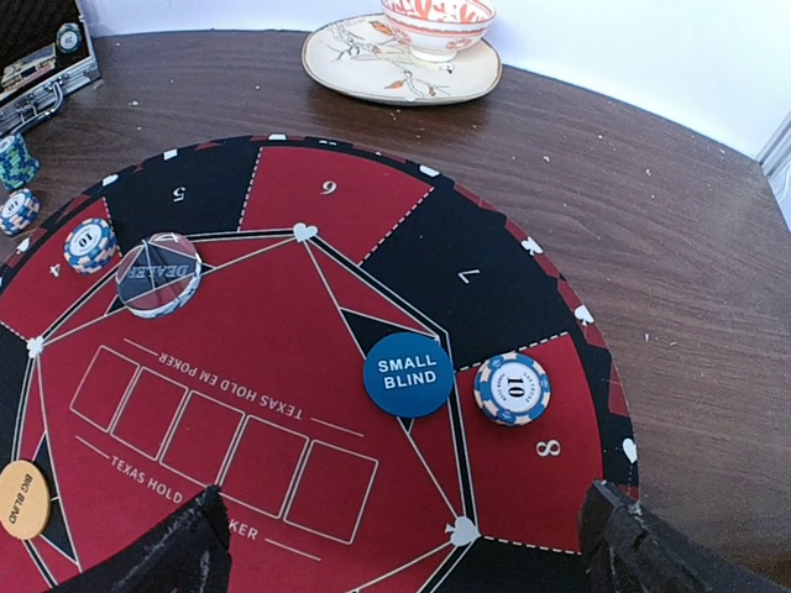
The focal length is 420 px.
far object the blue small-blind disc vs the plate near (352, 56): The plate.
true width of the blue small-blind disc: 48 mm.
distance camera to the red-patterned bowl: 324 mm.
